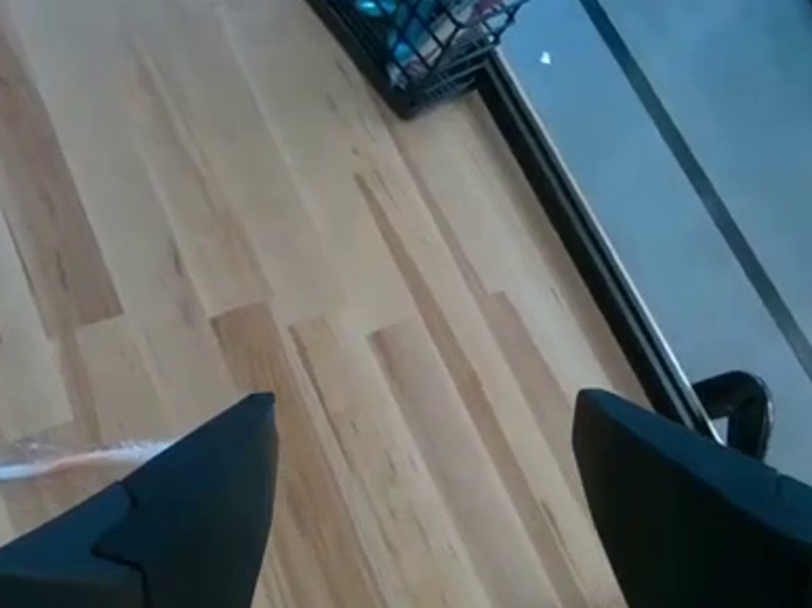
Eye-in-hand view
The black rack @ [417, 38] sits 0.427m from the gripper's fingertips.
